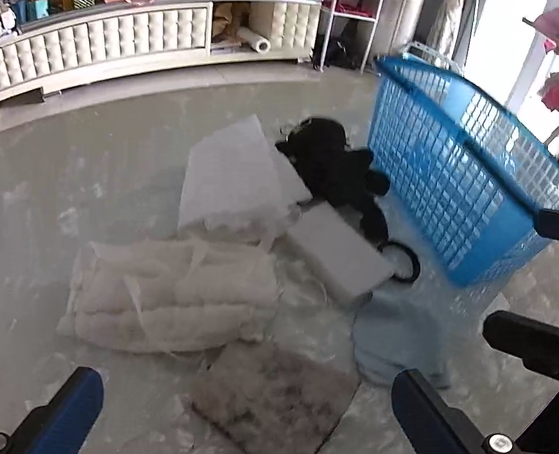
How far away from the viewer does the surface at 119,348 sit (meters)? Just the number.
0.215

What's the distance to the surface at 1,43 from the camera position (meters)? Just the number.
0.919

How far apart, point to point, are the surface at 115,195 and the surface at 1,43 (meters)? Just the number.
1.380

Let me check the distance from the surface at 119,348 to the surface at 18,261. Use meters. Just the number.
0.139

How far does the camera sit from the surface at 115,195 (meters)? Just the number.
0.318

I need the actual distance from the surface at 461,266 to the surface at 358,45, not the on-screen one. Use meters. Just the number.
1.960

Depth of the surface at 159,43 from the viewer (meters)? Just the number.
1.358

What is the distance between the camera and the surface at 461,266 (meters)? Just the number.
0.295

